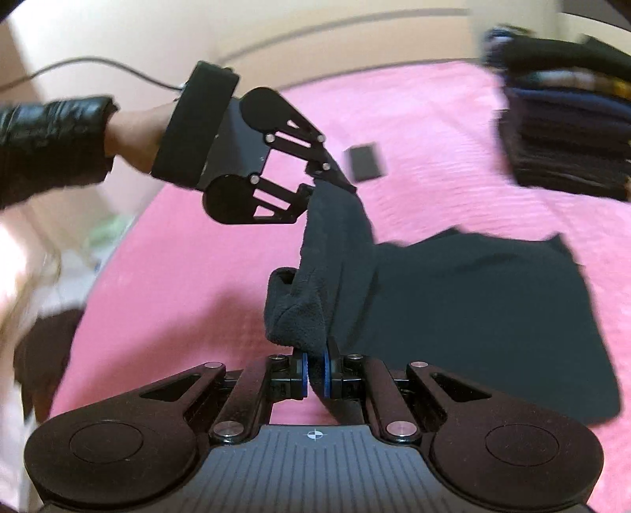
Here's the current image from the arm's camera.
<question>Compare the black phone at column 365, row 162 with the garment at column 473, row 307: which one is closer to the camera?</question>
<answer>The garment.</answer>
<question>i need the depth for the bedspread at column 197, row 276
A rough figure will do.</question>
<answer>53 centimeters.</answer>
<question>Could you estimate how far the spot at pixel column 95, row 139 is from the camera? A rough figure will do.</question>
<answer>19 centimeters.</answer>
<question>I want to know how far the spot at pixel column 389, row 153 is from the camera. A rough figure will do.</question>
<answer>62 centimeters.</answer>
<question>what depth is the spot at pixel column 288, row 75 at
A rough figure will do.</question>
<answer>146 centimeters.</answer>
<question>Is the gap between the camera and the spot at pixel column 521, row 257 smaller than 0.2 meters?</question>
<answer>No.</answer>
